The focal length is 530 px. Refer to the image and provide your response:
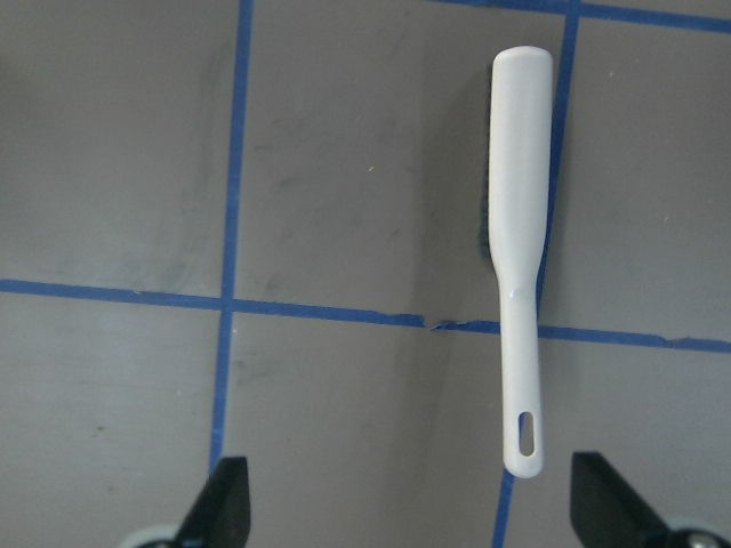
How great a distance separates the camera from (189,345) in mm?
410

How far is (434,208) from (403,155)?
0.148 ft

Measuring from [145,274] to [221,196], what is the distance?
8.3 centimetres

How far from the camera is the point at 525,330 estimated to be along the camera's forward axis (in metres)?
0.346

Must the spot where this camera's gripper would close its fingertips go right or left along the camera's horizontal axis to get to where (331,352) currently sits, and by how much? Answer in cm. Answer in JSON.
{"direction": "left", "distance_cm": 4.0}

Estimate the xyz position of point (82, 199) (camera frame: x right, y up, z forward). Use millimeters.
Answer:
(-211, 57, 393)

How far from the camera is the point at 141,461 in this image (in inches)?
16.64

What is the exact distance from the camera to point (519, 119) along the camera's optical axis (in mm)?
342

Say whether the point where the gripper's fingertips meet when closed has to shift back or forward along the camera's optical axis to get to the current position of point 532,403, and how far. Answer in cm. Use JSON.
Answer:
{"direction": "forward", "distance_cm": 17.8}

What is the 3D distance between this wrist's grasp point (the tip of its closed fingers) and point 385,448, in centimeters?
27.6

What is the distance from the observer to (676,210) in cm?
40.1

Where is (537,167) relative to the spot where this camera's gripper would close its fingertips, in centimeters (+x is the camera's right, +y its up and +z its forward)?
(9.9, 12.8, 18.5)

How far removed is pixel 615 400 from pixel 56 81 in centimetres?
48.6

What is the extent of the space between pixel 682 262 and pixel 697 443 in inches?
5.93

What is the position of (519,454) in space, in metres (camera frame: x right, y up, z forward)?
(0.096, -0.113, 0.334)

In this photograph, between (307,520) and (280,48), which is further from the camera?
(307,520)

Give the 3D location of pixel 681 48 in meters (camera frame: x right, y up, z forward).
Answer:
(0.229, 0.166, 0.384)

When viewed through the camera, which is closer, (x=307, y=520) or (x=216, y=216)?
(x=216, y=216)

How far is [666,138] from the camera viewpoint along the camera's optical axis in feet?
1.290

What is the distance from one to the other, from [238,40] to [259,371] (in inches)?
9.67

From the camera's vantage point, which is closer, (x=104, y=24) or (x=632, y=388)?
(x=104, y=24)

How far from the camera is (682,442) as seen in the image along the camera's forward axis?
1.403 ft

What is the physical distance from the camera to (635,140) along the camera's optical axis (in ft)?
1.289

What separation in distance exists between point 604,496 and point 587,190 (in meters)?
0.317

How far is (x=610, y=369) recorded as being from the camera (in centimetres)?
41.8
